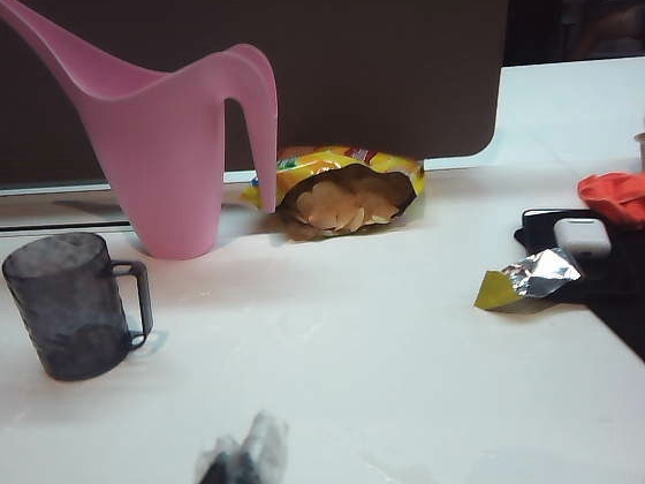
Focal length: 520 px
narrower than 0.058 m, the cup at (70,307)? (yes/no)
No.
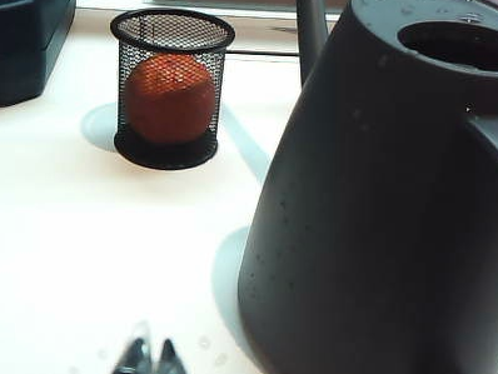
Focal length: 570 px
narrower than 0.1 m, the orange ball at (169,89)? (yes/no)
Yes.
